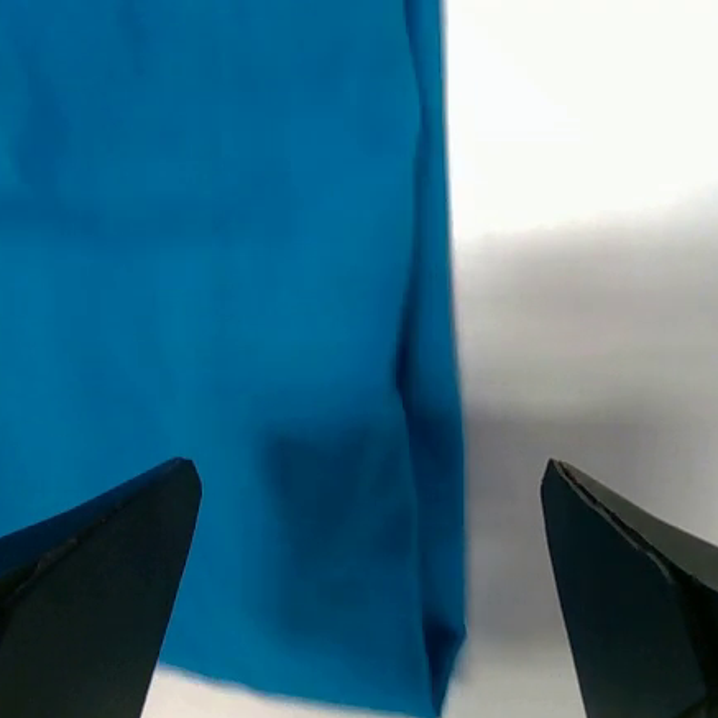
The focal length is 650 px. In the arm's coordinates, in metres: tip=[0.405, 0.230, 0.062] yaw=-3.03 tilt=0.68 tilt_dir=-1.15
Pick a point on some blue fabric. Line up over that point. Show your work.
Blue fabric: at (160, 214)
Where the gripper would land: (408, 428)
Error right in the picture ≈ -0.075 m
Error up in the picture ≈ 0.060 m
Picture right, in the arm's axes = (cos(yaw), sin(yaw)) = (cos(-3.03), sin(-3.03)) = (-0.994, -0.111)
Picture up, in the arm's axes = (-sin(yaw), cos(yaw)) = (0.111, -0.994)
Move = error right · picture right + error up · picture up = -0.075 · (-0.994, -0.111) + 0.060 · (0.111, -0.994) = (0.081, -0.051) m
New position = tip + move = (0.405, 0.230) + (0.081, -0.051) = (0.486, 0.179) m
Distance to move = √(0.081² + (-0.051)²) = 0.096 m
Already lined up (within 0.02 m)? 0.096 ≥ 0.02, so no
